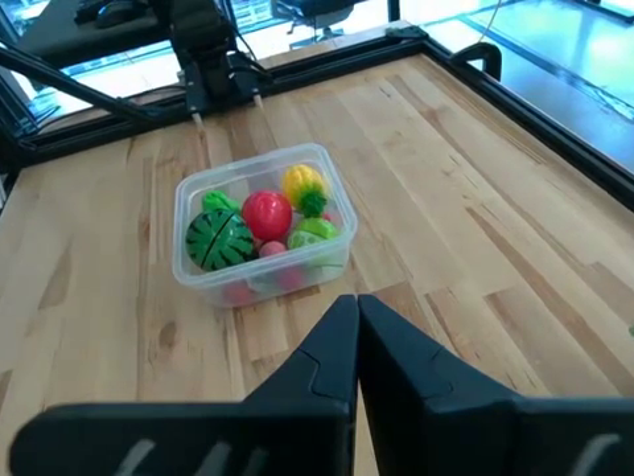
Operator: Let me check the distance from the yellow lemon @ x=300, y=179 to the green striped melon ball @ x=215, y=238.
Robot: around 4.7 inches
Operator: Judge whether the green striped melon ball @ x=215, y=238 lies more than 11 inches away from the camera. Reply YES or NO.
Robot: YES
Operator: In this picture, how far from the camera is the yellow lemon @ x=300, y=179?
Robot: around 17.8 inches
Operator: ok so point x=144, y=236 and the tupperware @ x=285, y=286, which one is further away from the camera in this shot
Robot: point x=144, y=236
Operator: If I drew a straight line from the red tomato @ x=267, y=216 to point x=506, y=28, how long would it be?
Robot: around 124.4 inches
Operator: Is it the red tomato @ x=267, y=216 or point x=506, y=28 that's farther from the camera?
Robot: point x=506, y=28
